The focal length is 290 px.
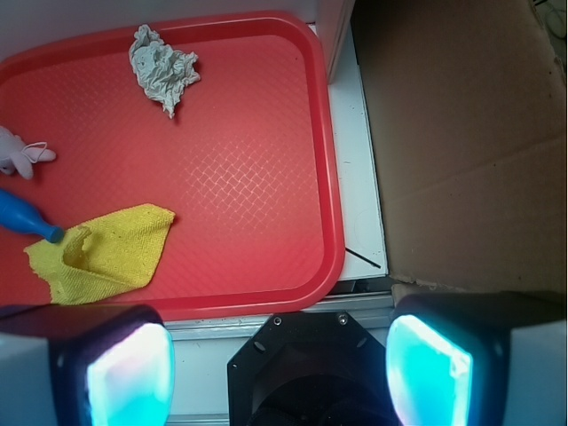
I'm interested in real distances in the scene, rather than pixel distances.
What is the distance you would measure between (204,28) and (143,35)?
0.071m

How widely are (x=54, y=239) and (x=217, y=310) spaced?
195 millimetres

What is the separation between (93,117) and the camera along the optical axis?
33.1 centimetres

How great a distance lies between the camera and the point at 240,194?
323 millimetres

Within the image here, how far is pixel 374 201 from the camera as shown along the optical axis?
32.2 centimetres

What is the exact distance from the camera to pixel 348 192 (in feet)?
1.059

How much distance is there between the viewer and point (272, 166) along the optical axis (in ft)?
1.069

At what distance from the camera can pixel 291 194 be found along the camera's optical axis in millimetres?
323

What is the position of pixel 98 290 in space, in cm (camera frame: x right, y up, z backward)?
(-18.2, -7.8, -30.4)

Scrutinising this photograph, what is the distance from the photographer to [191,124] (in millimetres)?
330

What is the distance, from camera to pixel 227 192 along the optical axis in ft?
1.061

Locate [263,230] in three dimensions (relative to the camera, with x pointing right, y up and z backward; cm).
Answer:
(-0.7, -1.4, -32.0)

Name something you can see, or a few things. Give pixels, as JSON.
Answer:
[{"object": "brown cardboard wall", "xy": [461, 142]}]

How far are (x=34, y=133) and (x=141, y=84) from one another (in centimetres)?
14.5

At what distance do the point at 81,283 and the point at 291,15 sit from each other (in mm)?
378
